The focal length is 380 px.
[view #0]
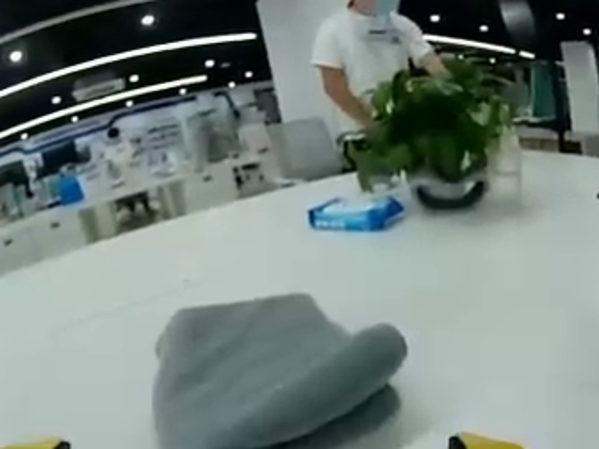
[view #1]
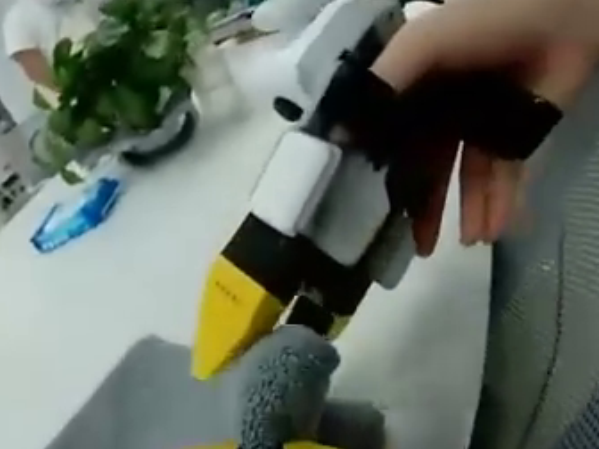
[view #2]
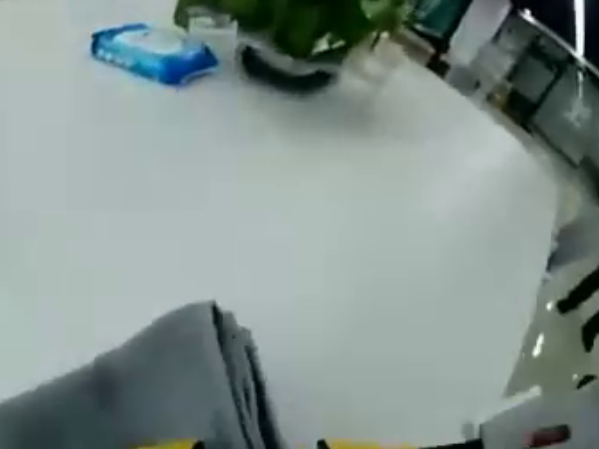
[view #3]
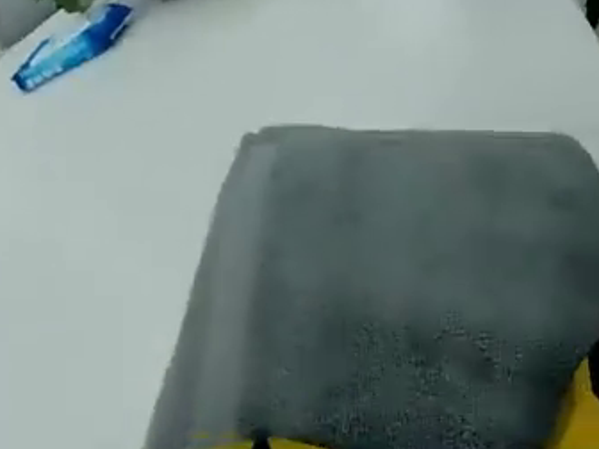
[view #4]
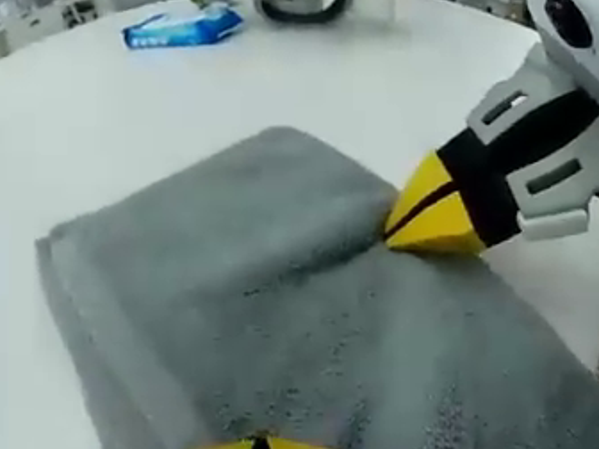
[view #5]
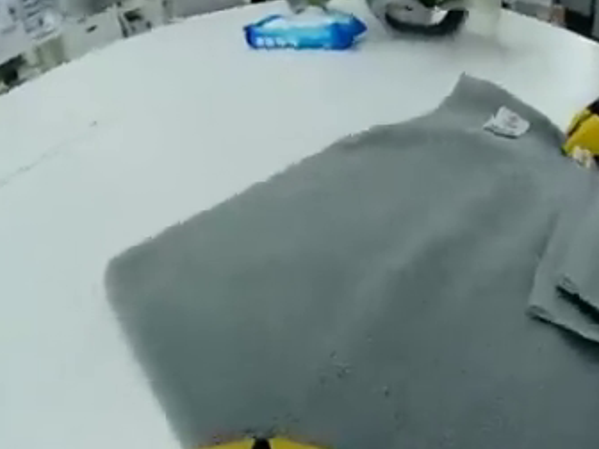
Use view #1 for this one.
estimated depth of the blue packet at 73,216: 52.8 centimeters
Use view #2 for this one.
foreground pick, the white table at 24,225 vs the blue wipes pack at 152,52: the white table
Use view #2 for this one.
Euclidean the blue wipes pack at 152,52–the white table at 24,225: 32.1 centimeters
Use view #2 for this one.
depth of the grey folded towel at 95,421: 14.1 centimeters
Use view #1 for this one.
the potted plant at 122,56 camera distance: 51.7 centimeters
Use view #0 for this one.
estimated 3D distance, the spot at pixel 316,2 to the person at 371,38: 230.6 centimeters
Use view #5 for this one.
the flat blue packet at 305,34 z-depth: 49.6 centimeters
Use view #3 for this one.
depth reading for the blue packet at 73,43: 37.3 centimeters
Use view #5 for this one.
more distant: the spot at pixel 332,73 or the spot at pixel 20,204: the spot at pixel 332,73
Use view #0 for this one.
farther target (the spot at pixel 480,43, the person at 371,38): the spot at pixel 480,43
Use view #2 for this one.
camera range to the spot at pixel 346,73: 60.1 centimeters
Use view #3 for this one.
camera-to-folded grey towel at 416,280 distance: 13.8 centimeters
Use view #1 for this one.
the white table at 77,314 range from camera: 36.4 centimeters
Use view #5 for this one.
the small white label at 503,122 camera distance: 28.4 centimeters
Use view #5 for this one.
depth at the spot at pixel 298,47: 50.9 centimeters
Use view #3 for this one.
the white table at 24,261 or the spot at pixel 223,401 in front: the spot at pixel 223,401
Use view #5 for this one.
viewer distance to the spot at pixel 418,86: 37.5 centimeters
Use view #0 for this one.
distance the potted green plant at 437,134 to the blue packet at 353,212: 22.0 centimeters
